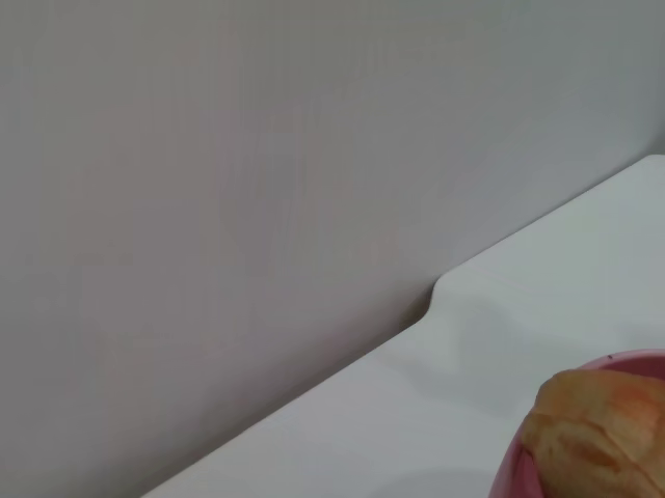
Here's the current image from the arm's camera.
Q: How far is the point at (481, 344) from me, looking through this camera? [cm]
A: The depth is 43.5 cm.
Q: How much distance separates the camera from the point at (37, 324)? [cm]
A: About 26.8 cm.
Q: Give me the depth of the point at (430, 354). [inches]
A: Looks like 16.7 in.
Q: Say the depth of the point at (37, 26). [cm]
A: The depth is 21.1 cm.
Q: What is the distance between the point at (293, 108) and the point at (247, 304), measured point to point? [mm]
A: Just about 114 mm.
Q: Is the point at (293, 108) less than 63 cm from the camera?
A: yes
